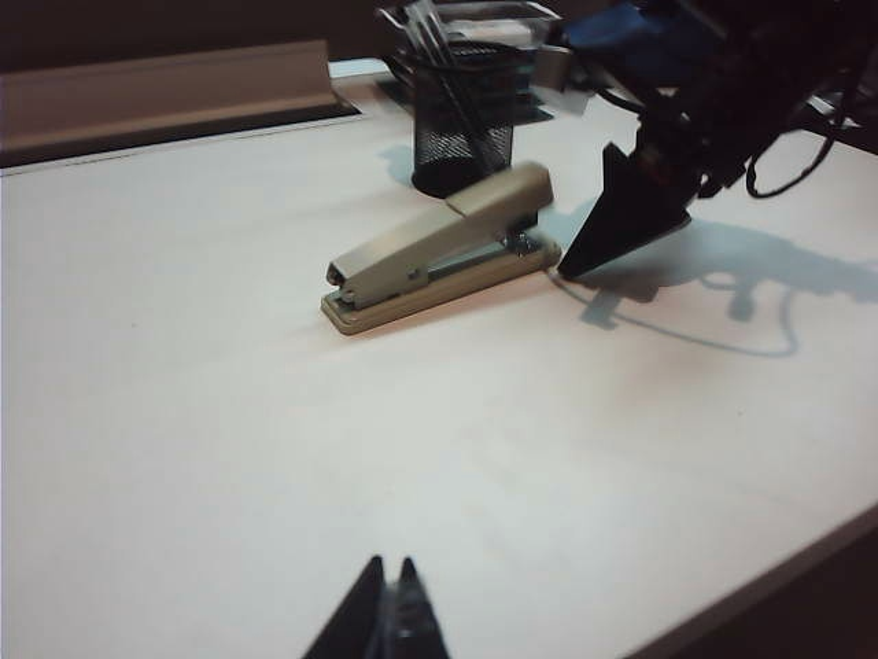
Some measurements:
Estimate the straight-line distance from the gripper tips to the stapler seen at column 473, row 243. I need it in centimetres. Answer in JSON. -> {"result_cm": 28.4}
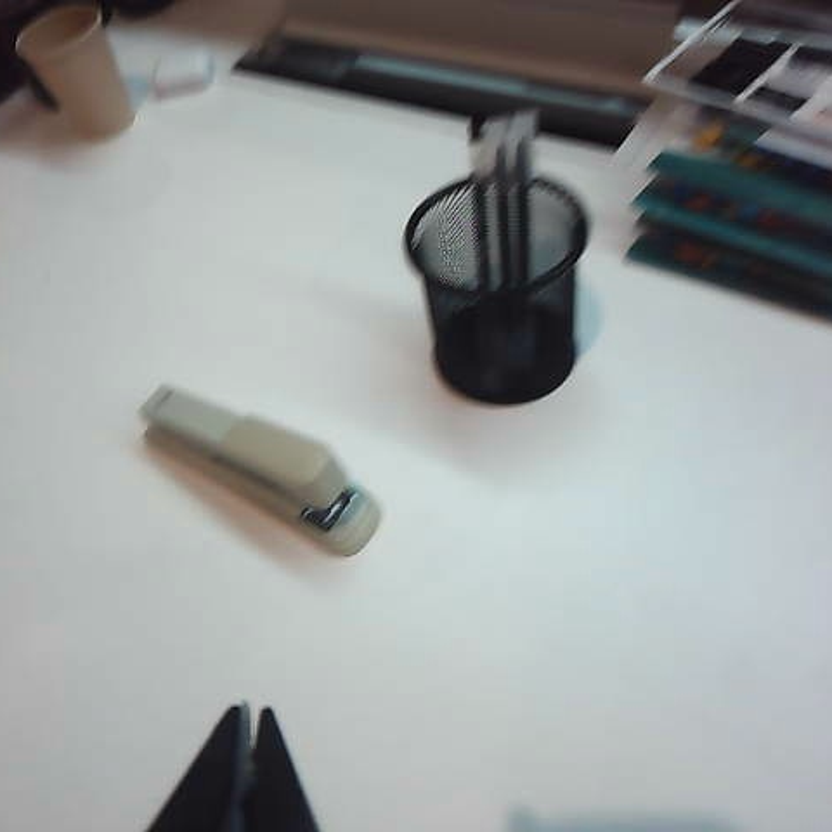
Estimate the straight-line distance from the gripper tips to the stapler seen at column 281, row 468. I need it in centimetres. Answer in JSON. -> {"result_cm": 29.6}
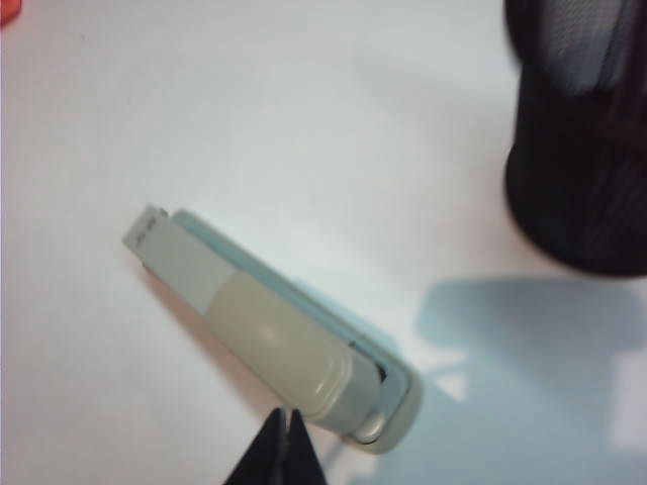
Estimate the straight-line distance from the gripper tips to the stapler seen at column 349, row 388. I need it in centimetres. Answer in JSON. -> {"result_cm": 5.8}
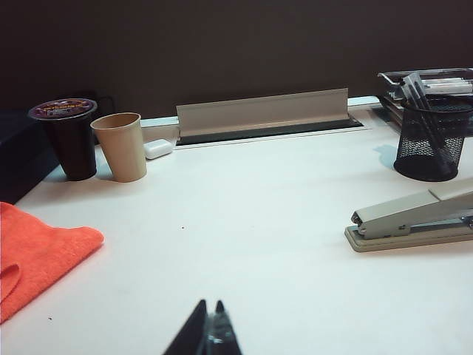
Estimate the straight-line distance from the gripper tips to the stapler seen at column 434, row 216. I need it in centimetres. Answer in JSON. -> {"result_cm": 32.0}
